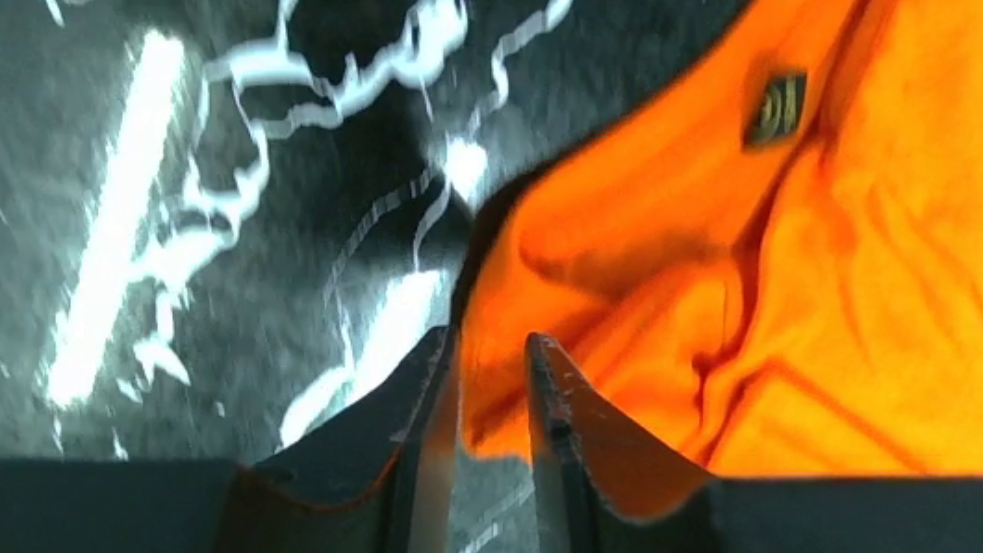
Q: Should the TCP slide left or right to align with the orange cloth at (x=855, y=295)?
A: right
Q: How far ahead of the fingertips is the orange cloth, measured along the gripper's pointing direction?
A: 3.0 cm
